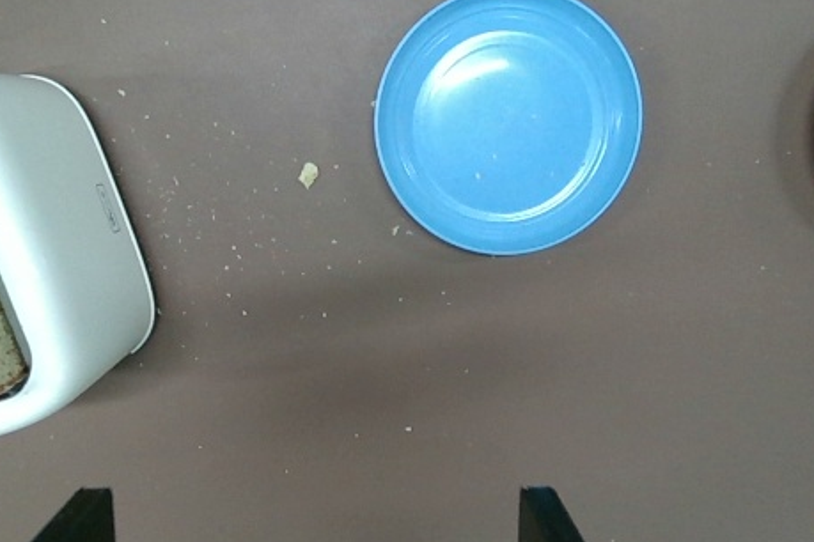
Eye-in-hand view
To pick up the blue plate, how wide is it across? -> Close to 19.8 cm.
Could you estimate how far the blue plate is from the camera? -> Depth: 52.0 cm.
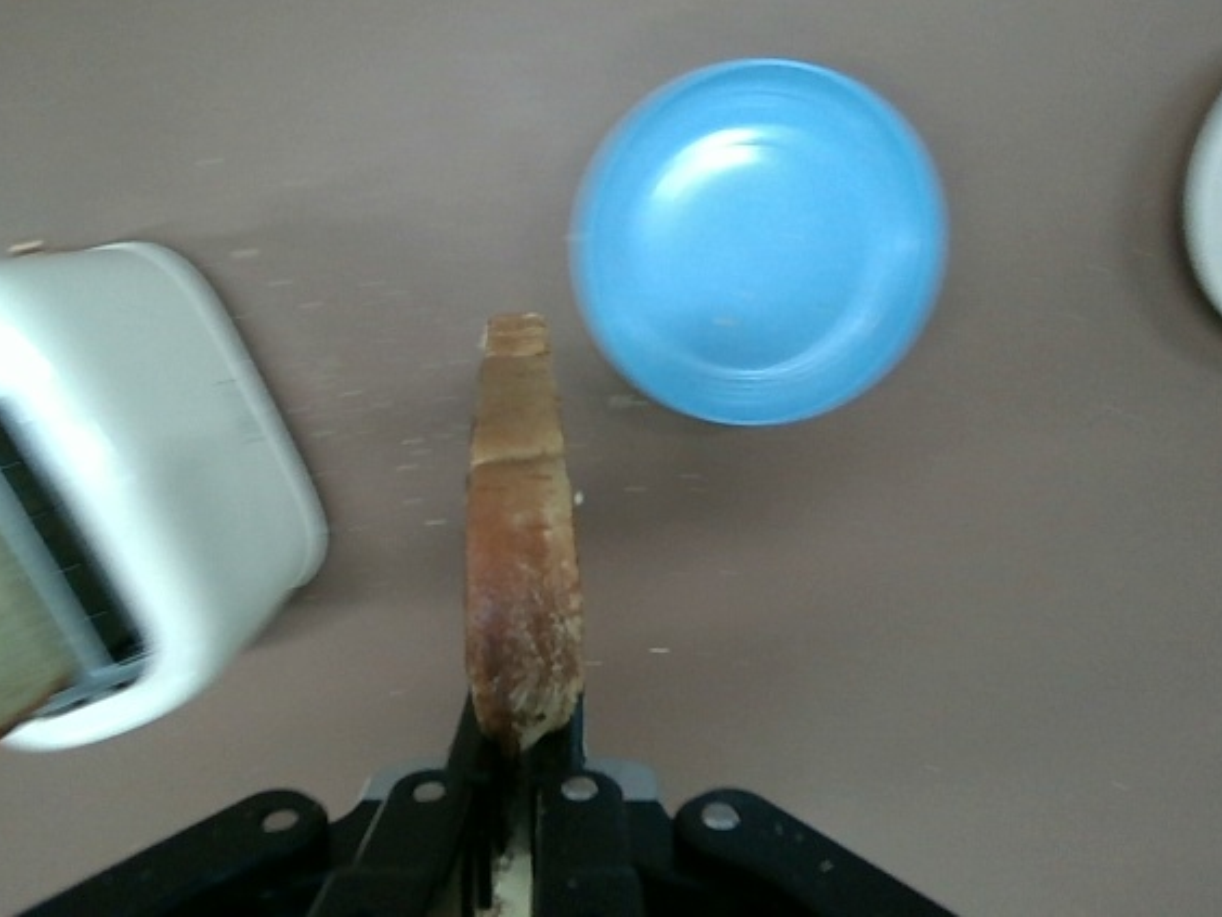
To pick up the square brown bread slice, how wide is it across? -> Close to 1.8 cm.
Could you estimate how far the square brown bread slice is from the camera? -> Depth: 13.3 cm.
